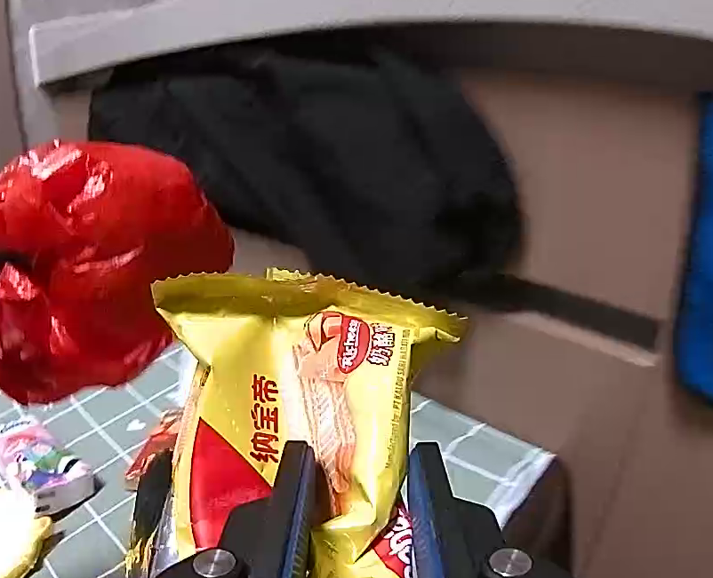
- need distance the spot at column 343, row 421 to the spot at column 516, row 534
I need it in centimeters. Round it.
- Approximately 25 cm.
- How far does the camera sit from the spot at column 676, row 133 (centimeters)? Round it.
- Somewhere near 24 cm.
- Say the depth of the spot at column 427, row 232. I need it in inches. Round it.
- 13 in from the camera.
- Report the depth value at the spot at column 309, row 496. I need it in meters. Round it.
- Close to 0.10 m.
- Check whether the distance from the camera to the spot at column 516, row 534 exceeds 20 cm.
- yes
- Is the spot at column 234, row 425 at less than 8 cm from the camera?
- no
